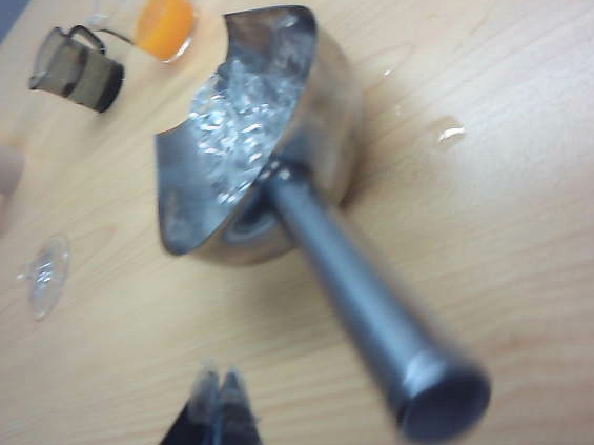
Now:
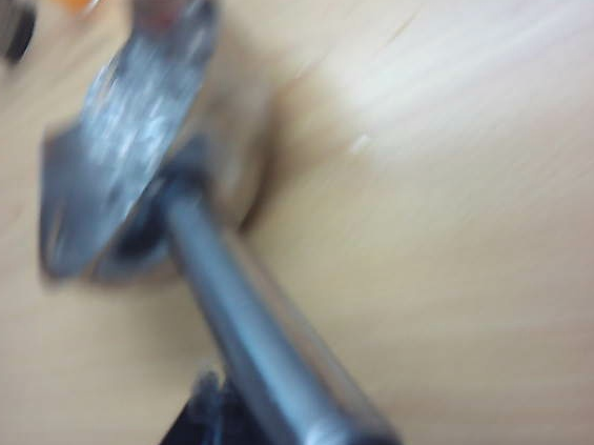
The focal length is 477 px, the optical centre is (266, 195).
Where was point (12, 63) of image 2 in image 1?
[100, 114]
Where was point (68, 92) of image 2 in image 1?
[157, 127]
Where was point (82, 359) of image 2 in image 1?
[180, 348]
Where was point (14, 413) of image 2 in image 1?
[110, 412]
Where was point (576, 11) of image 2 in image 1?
out of view
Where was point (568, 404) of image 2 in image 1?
out of view
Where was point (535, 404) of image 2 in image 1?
out of view
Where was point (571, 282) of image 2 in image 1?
out of view
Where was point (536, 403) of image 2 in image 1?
out of view
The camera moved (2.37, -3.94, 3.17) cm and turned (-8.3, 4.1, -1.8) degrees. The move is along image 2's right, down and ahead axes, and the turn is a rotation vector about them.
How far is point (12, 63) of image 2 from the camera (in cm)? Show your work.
In image 1: (100, 114)
Lens distortion: small
Without the rotation = (100, 114) rotated by (8.3, -4.1, 1.8) degrees = (57, 31)
Parallax in x = 57 - 12 = 45 px
Pixels from centre = 57 - 266 = -209 px
Depth = (focal length * move right - pixels from centre * move ahead) / parallax = (477 * 2.37 - (-209) * 3.17) / 45 = (1130.49 - (-662.53)) / 45 = 1793.02 / 45 = 39.8 cm
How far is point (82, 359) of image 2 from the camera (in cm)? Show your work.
In image 1: (180, 348)
Lens distortion: small
Without the rotation = (180, 348) rotated by (8.3, -4.1, 1.8) degrees = (144, 273)
Parallax in y = 273 - 359 = -86 px
Pixels from centre = 273 - 195 = 78 px
Depth = (focal length * move down - pixels from centre * move ahead) / parallax = (477 * (-3.94) - 78 * 3.17) / (-86) = (-1879.38 - 247.26) / (-86) = -2126.64 / (-86) = 24.7 cm
